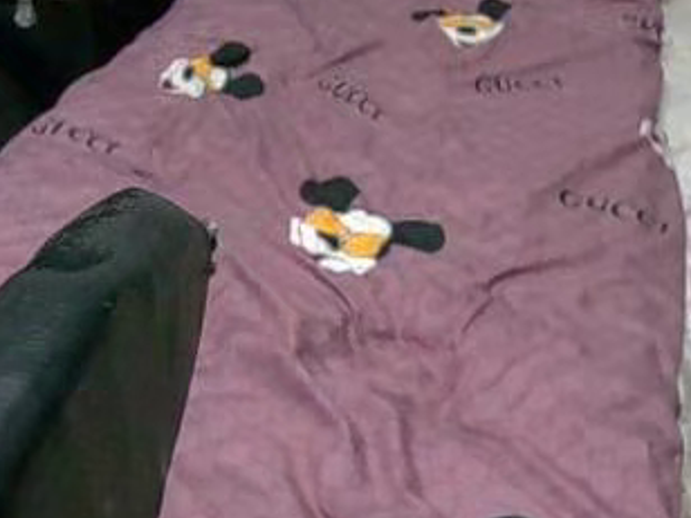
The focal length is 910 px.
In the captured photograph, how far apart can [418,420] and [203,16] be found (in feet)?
2.332

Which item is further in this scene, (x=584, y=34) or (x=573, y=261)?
(x=584, y=34)

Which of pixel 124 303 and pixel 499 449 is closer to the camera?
pixel 124 303

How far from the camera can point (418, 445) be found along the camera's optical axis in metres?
0.573

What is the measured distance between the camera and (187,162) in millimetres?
866

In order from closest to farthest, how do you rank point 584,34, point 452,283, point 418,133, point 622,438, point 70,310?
point 70,310, point 622,438, point 452,283, point 418,133, point 584,34

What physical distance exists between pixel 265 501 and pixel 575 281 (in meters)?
0.298

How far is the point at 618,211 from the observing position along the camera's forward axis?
0.783m

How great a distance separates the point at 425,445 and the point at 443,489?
3.9 cm

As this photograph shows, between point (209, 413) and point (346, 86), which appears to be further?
point (346, 86)

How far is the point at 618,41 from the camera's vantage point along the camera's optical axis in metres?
1.066

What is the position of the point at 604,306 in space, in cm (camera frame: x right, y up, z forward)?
(19.5, -3.6, 67.6)

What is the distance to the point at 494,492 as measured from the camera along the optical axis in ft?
1.755

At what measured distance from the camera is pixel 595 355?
62.5 cm

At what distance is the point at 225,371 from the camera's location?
63.3 cm

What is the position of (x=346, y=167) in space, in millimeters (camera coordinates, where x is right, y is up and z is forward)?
(3, 85, 854)

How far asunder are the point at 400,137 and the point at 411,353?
0.307 m

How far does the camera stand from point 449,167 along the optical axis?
849 millimetres

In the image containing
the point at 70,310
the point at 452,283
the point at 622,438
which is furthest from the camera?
the point at 452,283

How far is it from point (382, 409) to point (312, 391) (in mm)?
47

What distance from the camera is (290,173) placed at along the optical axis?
0.847m

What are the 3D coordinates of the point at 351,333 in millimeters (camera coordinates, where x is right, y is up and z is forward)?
(6, -53, 668)

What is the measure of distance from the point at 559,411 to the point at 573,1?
29.30 inches
